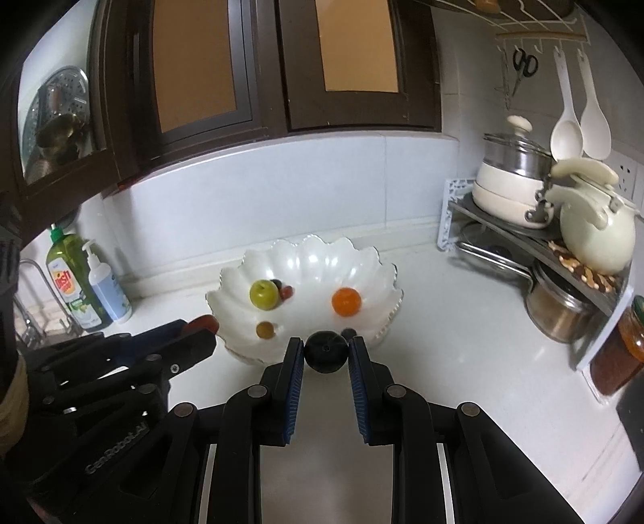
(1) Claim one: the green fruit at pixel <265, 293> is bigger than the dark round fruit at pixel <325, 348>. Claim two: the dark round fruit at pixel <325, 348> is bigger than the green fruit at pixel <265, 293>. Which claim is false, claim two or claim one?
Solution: Claim two.
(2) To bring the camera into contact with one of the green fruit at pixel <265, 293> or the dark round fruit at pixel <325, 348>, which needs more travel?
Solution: The green fruit.
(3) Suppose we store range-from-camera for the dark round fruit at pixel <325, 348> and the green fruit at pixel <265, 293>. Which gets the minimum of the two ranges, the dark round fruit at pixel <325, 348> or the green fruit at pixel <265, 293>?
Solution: The dark round fruit.
